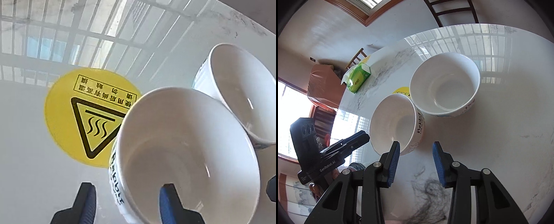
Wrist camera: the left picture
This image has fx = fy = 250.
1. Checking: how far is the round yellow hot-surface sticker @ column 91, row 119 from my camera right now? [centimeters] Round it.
Roughly 21cm from the viewpoint.
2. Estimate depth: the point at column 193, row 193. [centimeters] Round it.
About 19cm from the camera.
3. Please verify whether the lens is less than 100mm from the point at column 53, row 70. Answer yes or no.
no
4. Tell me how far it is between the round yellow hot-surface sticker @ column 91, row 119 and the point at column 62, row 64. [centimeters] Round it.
The distance is about 6cm.
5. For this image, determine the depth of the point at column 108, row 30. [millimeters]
Roughly 271mm from the viewpoint.
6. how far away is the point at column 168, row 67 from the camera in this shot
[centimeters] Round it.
About 28cm.
